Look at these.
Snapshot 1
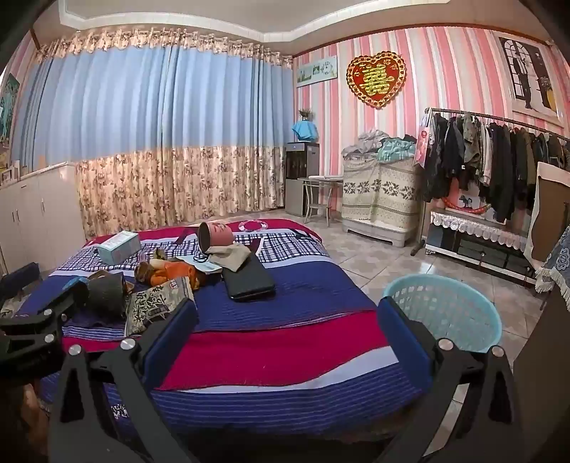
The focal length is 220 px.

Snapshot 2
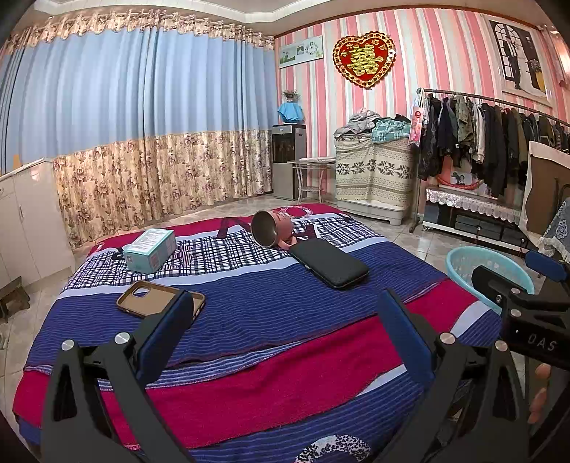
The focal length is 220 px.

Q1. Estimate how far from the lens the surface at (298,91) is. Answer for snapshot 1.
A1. The surface at (298,91) sits about 289 centimeters away.

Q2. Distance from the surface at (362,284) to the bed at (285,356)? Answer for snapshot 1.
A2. That's roughly 120 centimeters.

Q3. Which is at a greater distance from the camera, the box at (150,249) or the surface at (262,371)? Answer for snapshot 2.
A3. Farther: the box at (150,249)

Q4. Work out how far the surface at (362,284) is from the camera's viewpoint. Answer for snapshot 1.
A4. About 131 centimeters from the camera.

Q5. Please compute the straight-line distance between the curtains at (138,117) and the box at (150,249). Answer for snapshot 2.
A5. 219 centimeters or so.

